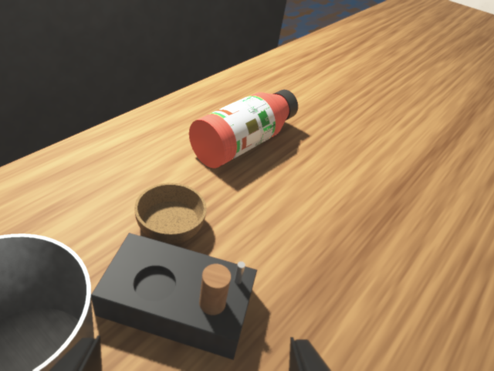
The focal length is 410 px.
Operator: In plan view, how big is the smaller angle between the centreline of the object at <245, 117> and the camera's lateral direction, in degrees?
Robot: 48
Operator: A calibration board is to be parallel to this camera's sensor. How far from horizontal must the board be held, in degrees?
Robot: 49
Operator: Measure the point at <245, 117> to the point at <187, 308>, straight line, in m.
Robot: 0.18
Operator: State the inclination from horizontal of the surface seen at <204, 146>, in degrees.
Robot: 90
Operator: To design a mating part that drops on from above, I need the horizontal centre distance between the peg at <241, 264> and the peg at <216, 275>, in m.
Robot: 0.02
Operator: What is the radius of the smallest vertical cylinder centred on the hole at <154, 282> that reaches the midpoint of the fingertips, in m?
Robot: 0.08
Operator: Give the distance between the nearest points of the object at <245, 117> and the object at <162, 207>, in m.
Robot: 0.04
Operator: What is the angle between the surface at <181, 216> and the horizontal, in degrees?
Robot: 0
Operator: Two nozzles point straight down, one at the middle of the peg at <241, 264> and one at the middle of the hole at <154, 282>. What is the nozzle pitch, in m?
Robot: 0.05
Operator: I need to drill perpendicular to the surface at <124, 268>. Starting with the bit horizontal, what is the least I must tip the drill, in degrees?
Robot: 90
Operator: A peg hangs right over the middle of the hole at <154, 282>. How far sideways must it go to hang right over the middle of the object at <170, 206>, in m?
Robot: 0.07
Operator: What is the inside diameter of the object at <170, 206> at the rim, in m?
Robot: 0.05
